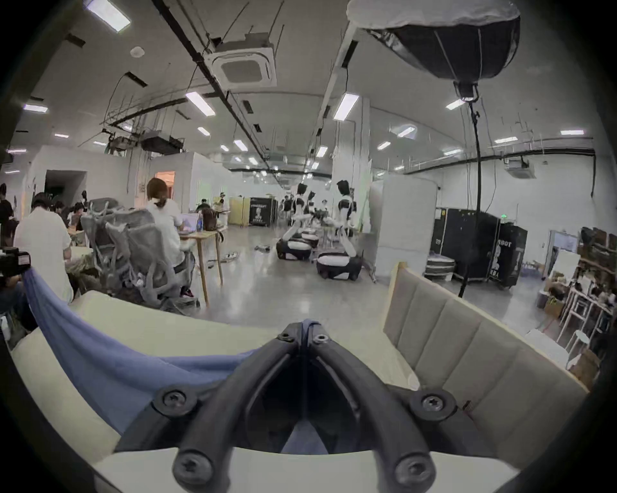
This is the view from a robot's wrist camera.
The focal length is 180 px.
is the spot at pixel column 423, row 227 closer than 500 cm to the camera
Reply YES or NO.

YES

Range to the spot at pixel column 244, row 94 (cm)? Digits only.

459

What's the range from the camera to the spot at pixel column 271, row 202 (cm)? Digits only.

716

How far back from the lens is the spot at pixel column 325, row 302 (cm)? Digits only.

212

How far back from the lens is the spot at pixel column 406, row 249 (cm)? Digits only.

271

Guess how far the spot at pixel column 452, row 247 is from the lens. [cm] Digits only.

309

